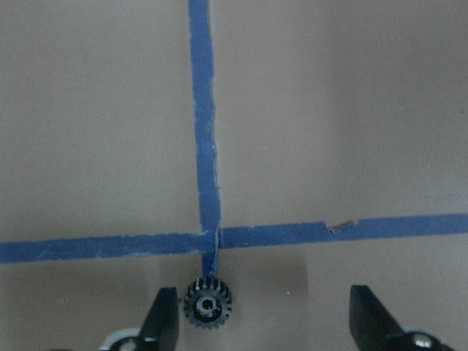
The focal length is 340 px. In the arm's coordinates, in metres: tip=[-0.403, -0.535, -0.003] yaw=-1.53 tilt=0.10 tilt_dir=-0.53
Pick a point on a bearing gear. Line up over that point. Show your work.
Bearing gear: pixel (208, 301)
Where the gripper would land: (261, 295)
Error right in the image ~ -0.025 m
Error up in the image ~ 0.001 m
Image right, in the arm's axes = (cos(yaw), sin(yaw)) = (cos(-1.53), sin(-1.53)) = (0.041, -0.999)
Image up, in the arm's axes = (-sin(yaw), cos(yaw)) = (0.999, 0.041)
Move = error right * image right + error up * image up = -0.025 * (0.041, -0.999) + 0.001 * (0.999, 0.041) = (0.000, 0.025) m
New position = tip + move = (-0.403, -0.535) + (0.000, 0.025) = (-0.403, -0.510) m
Distance to move = sqrt(0.000**2 + 0.025**2) = 0.025 m
Lined up before the move (within 0.02 m)? 0.025 >= 0.02, so no
